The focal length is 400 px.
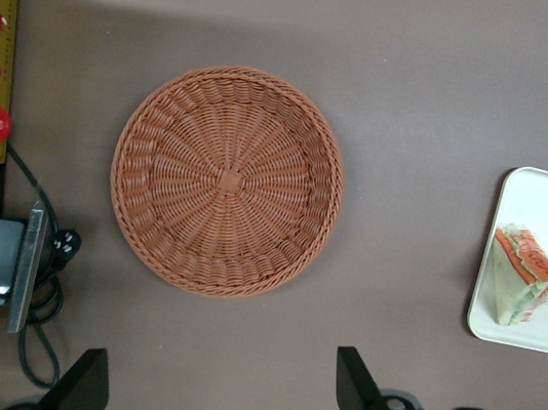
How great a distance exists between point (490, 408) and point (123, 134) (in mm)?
663

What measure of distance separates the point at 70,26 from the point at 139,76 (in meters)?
0.111

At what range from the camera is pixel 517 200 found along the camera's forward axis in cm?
58.2

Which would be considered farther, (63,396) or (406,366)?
(406,366)

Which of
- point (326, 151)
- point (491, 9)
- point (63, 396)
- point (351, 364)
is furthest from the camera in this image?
point (491, 9)

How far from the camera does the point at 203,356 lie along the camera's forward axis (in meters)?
0.578

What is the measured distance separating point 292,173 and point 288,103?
97 millimetres

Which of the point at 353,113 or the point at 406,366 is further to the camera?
the point at 406,366

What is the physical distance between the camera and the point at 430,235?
58.2 cm

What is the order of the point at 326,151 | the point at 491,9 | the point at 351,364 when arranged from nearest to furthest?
the point at 351,364
the point at 326,151
the point at 491,9

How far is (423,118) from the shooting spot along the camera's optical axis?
56.4cm

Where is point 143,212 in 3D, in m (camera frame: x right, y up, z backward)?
(-0.172, -0.010, -0.527)

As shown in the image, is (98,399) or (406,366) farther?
(406,366)

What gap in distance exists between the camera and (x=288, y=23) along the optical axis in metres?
0.541

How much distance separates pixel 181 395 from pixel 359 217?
36.3cm

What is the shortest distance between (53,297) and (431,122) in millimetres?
583

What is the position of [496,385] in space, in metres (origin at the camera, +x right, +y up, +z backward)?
(0.340, -0.277, -0.609)

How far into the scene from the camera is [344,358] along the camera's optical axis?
137 millimetres

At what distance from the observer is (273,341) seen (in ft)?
1.909

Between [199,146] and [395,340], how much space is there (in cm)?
40.2

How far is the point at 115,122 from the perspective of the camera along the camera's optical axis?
1.767ft

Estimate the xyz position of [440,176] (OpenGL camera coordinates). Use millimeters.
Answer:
(243, 41, -574)

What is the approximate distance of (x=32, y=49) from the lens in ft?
1.718
